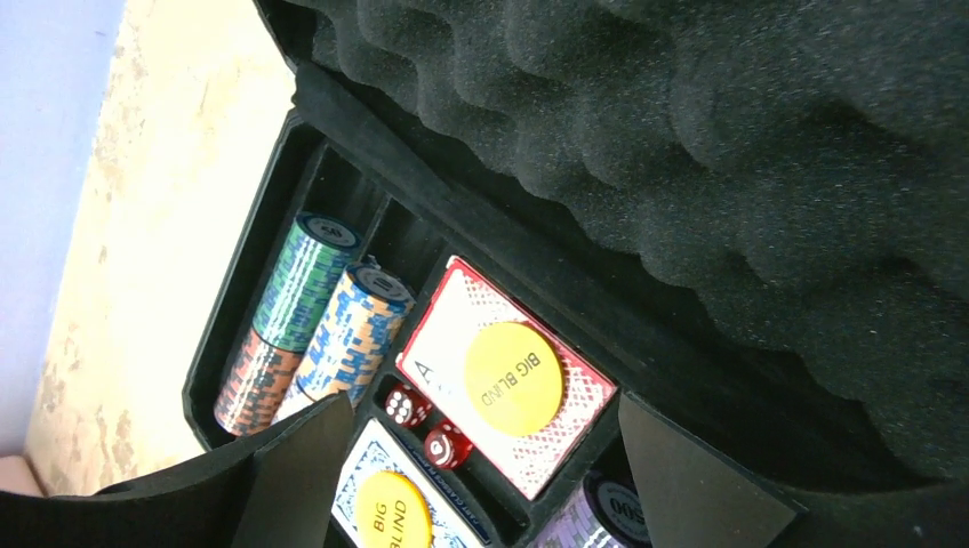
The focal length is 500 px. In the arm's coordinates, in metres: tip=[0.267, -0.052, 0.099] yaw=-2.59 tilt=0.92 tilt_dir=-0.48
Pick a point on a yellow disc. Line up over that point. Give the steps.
Yellow disc: pixel (513, 368)
Spot straight below the gripper: (571, 371)
Offset right in the image ≈ -0.026 m
Offset up in the image ≈ 0.000 m
Image right, in the arm's axes = (cos(yaw), sin(yaw)) = (cos(-2.59), sin(-2.59)) = (-0.852, -0.524)
Image up, in the arm's axes = (-sin(yaw), cos(yaw)) = (0.524, -0.852)
Move = offset right × image right + offset up × image up = -0.026 × (-0.852, -0.524) + 0.000 × (0.524, -0.852) = (0.022, 0.014) m
Goal = tip + move = (0.267, -0.052) + (0.022, 0.014) = (0.289, -0.038) m
Length of the move = √(0.022² + 0.014²) = 0.026 m
Lined up already (within 0.02 m)? 0.026 ≥ 0.02, so no
